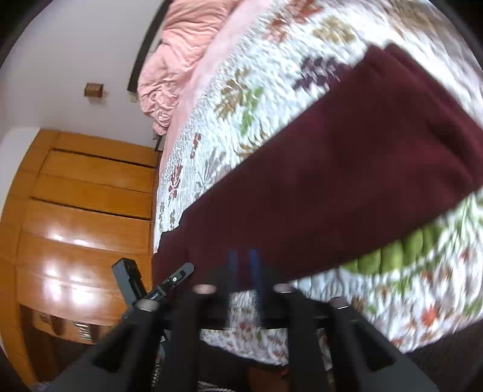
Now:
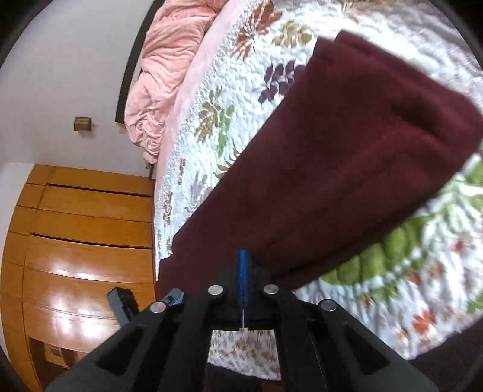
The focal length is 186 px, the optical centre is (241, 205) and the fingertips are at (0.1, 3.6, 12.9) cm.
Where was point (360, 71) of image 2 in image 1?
[405, 87]
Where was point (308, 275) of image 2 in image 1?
[328, 264]
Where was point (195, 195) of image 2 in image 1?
[210, 170]
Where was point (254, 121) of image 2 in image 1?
[286, 107]
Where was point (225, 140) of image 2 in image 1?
[251, 120]
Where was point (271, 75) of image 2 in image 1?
[308, 65]
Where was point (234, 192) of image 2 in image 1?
[257, 178]
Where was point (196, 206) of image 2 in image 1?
[210, 183]
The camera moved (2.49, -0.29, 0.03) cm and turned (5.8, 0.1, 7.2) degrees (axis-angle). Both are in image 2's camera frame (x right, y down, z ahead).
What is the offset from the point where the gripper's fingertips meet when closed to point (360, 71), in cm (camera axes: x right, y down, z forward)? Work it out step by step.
In image 1: (405, 87)
Lens distortion: too large to triangulate
Depth ≈ 7.3 cm
Right of the camera ≈ 7.2 cm
Down from the camera ≈ -8.2 cm
From the fingertips = (right, down, depth) - fingertips = (7.2, -8.2, 7.3) - (0.1, 3.6, 12.9) = (7.1, -11.8, -5.6) cm
Would closing now pinch that exact spot? no
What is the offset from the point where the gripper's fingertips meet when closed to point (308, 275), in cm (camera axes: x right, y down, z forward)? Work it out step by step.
In image 1: (328, 264)
Lens distortion: too large to triangulate
Depth ≈ 11.8 cm
Right of the camera ≈ 4.8 cm
Down from the camera ≈ 4.9 cm
From the fingertips = (right, down, depth) - fingertips = (4.8, 4.9, 11.8) - (0.1, 3.6, 12.9) = (4.7, 1.3, -1.1) cm
Would closing now pinch that exact spot? maybe
